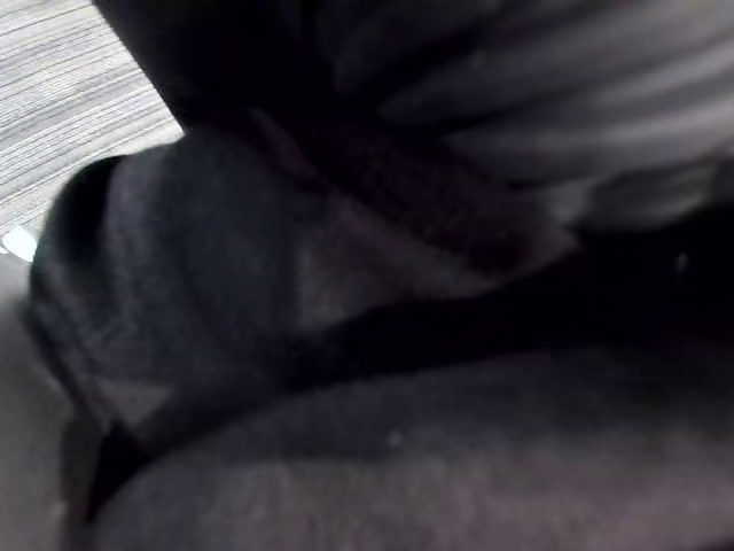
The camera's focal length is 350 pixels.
Out of the surface at (25, 470) and the surface at (63, 83), the one further from the camera is the surface at (63, 83).
The surface at (524, 169) has a depth from the camera of 6.6 cm.
The surface at (572, 173) lies at roughly 6.4 cm from the camera.
Measured from the camera, the surface at (32, 524) is 5.7 cm away.
The camera sees the surface at (561, 463) at a depth of 5.3 cm.
From the lens, the surface at (170, 507) is about 5.3 cm away.
